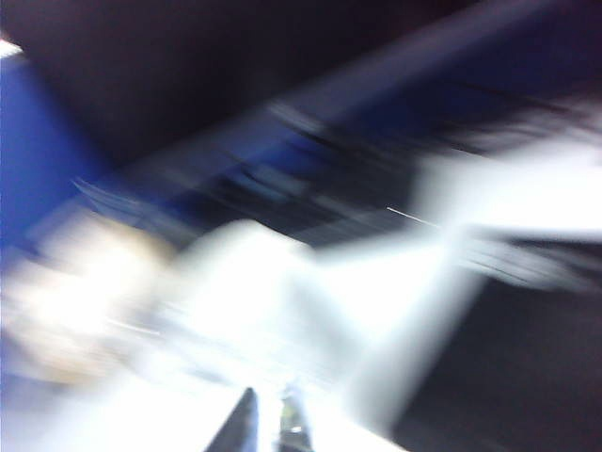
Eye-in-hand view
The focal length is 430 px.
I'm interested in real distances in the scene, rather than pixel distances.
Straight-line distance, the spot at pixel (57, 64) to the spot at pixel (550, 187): 59.8 cm.
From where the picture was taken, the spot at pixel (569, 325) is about 28.0 cm away.
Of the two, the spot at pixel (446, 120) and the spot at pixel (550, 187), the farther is the spot at pixel (446, 120).
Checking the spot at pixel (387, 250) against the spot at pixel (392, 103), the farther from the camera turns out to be the spot at pixel (392, 103).
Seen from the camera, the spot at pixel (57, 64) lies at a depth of 55.4 cm.
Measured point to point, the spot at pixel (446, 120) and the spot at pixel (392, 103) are 7.4 cm apart.
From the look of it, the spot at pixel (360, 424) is 30.3 cm from the camera.
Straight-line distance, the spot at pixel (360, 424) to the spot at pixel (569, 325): 15.5 cm.
